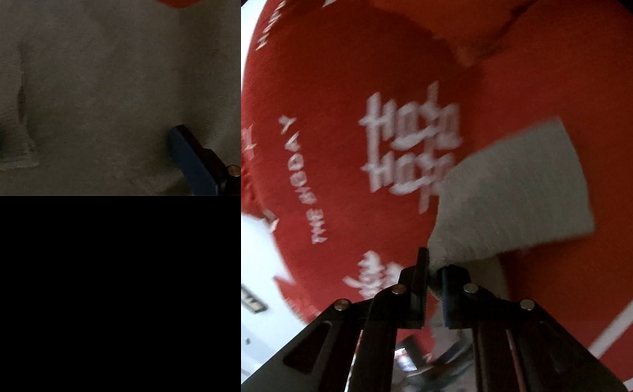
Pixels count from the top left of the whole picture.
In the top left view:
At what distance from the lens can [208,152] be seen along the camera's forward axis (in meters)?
0.09

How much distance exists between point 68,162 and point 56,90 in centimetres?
4.9

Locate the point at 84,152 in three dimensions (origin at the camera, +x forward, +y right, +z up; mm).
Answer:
(128, -22, -35)

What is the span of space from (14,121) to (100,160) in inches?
2.50

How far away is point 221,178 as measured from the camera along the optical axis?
2.99 inches

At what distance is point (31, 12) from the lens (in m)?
0.14

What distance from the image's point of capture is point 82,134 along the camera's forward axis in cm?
13.0

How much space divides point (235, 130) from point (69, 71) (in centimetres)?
12.5

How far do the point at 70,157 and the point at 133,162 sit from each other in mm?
40

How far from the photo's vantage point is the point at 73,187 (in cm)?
12.2

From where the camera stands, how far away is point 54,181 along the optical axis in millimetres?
122

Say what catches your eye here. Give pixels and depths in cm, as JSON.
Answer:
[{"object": "small grey knitted sweater", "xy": [80, 72], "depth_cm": 13.9}]

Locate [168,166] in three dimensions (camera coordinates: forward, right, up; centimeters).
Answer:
(13.1, 3.3, -4.6)

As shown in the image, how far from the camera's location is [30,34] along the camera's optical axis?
0.14 meters

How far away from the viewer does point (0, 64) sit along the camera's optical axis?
136 millimetres
